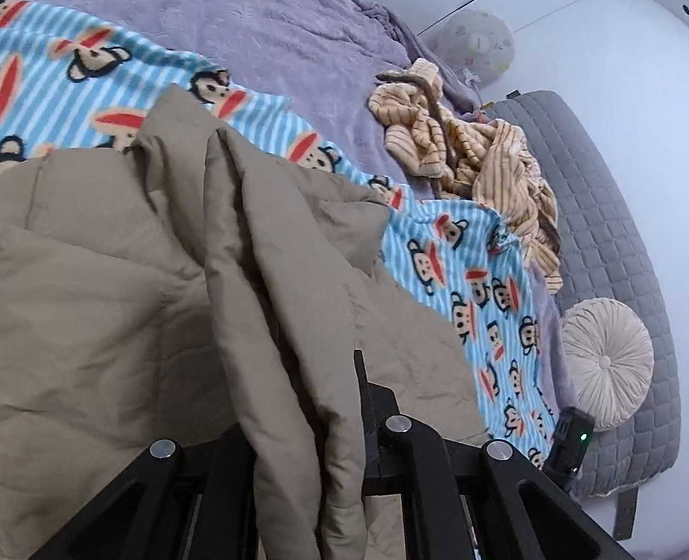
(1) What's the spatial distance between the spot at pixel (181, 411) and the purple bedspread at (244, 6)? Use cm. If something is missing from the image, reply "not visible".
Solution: 55.6 cm
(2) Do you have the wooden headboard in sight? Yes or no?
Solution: no
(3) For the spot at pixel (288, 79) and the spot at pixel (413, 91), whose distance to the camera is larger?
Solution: the spot at pixel (413, 91)
